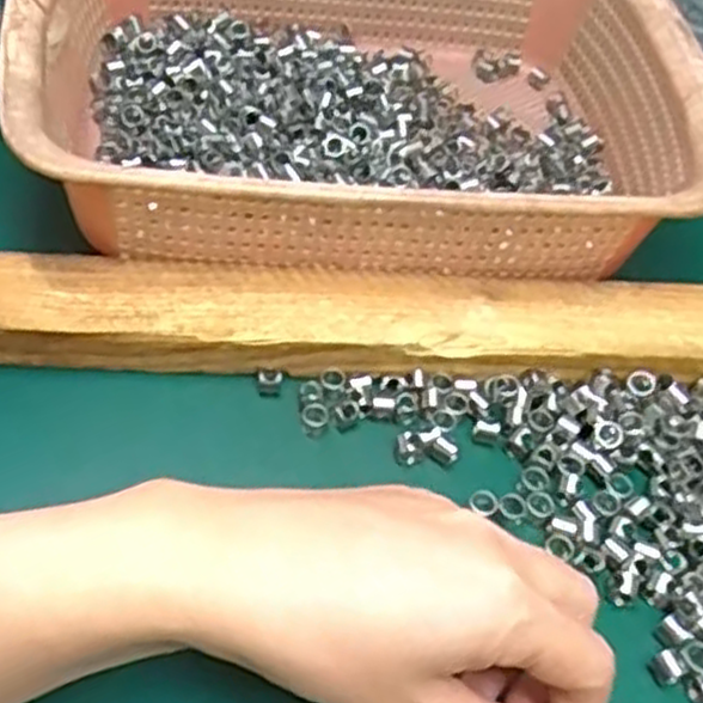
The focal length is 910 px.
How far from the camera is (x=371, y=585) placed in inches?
9.38

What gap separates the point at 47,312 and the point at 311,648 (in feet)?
0.587

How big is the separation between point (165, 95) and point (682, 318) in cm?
25.7

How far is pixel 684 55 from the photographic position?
409 mm

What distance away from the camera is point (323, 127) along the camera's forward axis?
0.440m

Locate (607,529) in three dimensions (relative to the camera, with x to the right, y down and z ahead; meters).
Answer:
(0.092, 0.064, 0.335)

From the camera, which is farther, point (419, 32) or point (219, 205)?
point (419, 32)

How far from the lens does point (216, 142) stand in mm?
423

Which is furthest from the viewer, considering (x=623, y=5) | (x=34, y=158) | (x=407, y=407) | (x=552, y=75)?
(x=552, y=75)

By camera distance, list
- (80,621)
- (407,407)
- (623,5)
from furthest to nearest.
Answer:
(623,5)
(407,407)
(80,621)

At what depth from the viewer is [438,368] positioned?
367 millimetres

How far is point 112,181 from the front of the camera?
320 mm

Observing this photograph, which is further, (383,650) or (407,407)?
(407,407)

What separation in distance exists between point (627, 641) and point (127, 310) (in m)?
0.217

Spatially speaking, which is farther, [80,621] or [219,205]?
[219,205]

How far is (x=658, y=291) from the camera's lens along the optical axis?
1.275 ft

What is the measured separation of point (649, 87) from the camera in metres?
0.426

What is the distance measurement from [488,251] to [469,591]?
171mm

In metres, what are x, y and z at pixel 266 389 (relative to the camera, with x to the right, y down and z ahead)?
(-0.034, 0.015, 0.362)

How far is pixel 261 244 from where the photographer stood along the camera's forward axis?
0.363m

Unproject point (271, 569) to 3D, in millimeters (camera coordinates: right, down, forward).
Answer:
(-21, 56, 235)

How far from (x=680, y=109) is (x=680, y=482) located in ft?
0.534

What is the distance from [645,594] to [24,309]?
24.9cm
